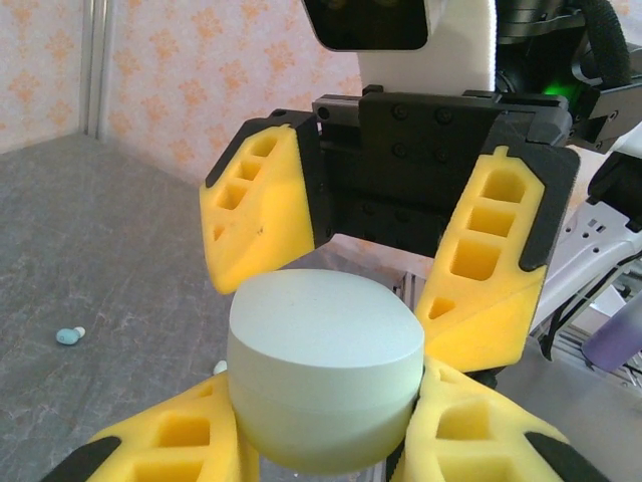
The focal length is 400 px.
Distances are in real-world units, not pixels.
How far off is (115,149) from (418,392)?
2.822ft

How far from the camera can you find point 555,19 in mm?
172

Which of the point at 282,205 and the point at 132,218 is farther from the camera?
the point at 132,218

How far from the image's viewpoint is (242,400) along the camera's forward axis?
0.070m

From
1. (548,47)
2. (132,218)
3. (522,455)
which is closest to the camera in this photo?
(522,455)

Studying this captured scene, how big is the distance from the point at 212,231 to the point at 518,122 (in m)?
0.102

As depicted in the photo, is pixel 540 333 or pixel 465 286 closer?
pixel 465 286

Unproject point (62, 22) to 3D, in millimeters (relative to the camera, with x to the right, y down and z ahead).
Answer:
(-436, -377, 672)

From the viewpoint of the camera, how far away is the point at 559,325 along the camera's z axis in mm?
743

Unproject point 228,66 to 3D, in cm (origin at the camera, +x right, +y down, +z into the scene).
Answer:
(-16.1, -31.9, 71.7)

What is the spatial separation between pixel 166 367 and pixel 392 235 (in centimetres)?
37.2

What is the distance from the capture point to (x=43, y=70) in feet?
2.219

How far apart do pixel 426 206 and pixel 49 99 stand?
0.804 m

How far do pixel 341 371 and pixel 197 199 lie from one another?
73.5 centimetres

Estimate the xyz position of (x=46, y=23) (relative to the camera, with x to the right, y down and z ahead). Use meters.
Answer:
(-0.445, -0.360, 0.645)

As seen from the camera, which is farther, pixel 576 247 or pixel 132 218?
pixel 132 218

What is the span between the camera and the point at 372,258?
82.1 centimetres

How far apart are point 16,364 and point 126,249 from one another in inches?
8.54

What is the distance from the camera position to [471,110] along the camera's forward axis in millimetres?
129

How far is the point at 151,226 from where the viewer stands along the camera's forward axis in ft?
2.101

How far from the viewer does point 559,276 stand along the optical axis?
16.30 inches

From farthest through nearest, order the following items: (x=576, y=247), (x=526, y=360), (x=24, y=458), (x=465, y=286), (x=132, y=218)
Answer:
(x=526, y=360) > (x=132, y=218) > (x=576, y=247) > (x=24, y=458) > (x=465, y=286)

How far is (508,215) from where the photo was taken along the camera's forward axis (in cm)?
10.3
